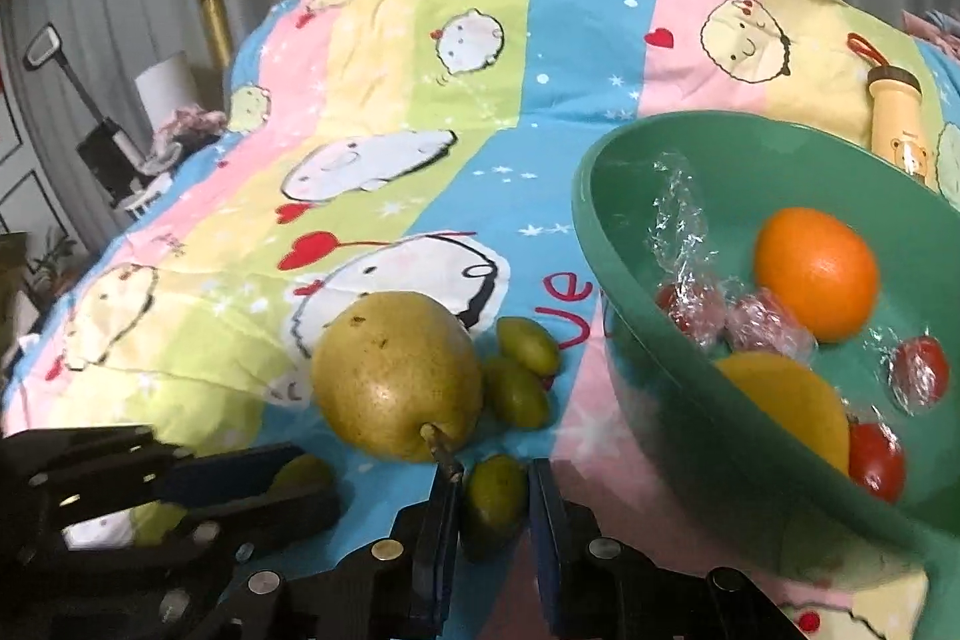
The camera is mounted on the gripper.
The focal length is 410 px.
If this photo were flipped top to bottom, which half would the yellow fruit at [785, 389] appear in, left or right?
Right
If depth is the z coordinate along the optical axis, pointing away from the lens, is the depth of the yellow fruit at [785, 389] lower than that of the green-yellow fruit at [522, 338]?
Yes
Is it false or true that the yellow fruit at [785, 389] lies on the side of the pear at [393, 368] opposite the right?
False
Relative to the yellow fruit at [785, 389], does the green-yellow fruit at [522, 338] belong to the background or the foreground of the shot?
The background
